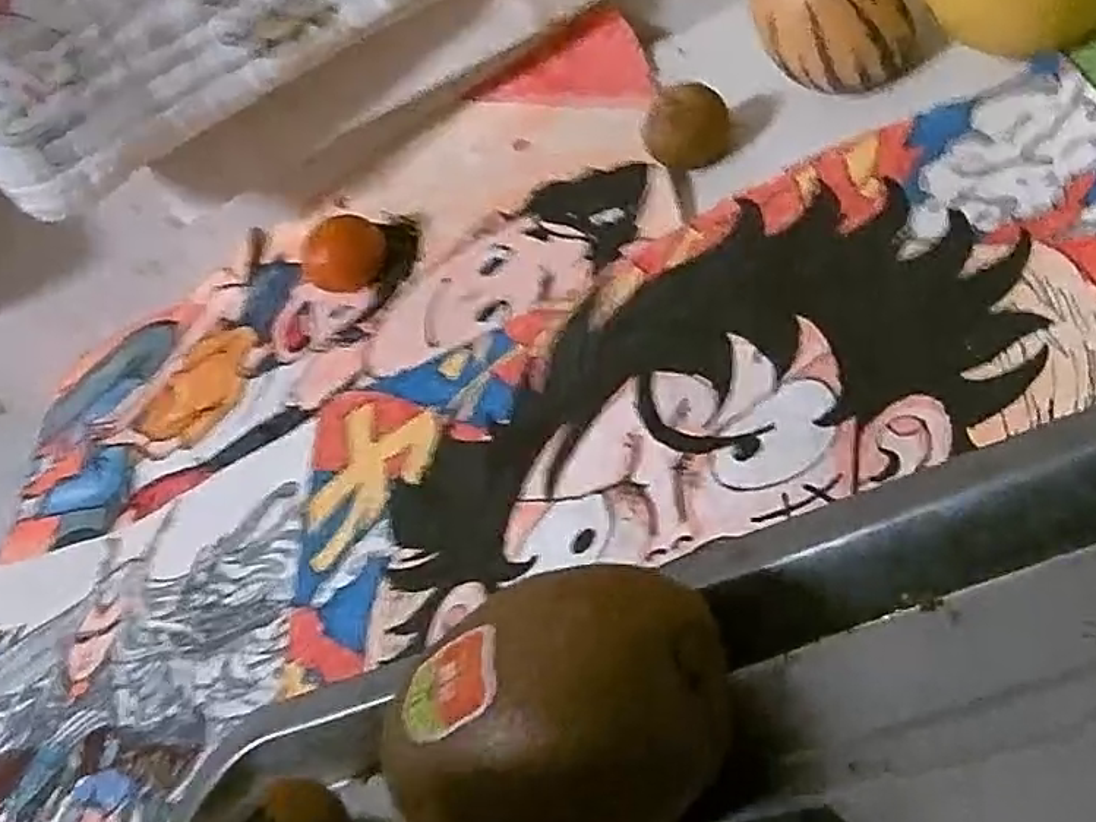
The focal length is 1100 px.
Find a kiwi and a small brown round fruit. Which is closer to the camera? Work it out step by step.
Kiwi: pixel (558, 723), depth: about 16.9 cm
Small brown round fruit: pixel (685, 123), depth: about 32.3 cm
Comparison: 16.9 < 32.3
Answer: kiwi
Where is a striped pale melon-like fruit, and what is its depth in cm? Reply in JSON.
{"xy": [831, 6], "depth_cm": 28.4}
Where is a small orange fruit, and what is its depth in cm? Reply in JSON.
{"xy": [348, 250], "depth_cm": 41.7}
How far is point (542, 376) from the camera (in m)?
0.315
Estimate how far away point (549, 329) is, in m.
0.327
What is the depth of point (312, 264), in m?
0.423
